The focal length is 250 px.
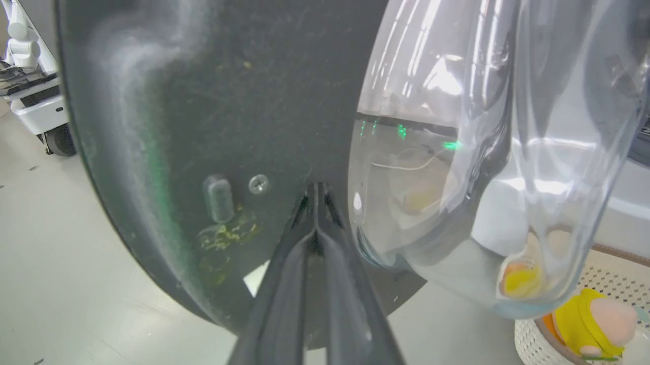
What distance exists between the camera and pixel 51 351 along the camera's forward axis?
492mm

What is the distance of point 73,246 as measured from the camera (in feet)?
2.195

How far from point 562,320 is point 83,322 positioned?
982 mm

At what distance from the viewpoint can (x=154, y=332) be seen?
1.873ft

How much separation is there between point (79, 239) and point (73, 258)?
64 millimetres

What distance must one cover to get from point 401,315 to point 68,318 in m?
0.770

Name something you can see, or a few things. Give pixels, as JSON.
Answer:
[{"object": "washing machine door", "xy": [203, 101]}]

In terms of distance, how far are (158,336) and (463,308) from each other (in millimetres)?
693

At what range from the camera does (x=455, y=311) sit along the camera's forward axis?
514 millimetres

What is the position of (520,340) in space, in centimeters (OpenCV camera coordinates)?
(36.4, 30.3, 43.3)

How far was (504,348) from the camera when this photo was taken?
1.467ft

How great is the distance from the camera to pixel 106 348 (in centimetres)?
52.6

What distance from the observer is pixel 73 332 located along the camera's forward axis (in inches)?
21.07

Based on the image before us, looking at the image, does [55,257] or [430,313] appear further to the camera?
[55,257]

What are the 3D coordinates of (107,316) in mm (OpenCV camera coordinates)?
(-509, 334, 569)

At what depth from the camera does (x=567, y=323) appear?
15.00 inches
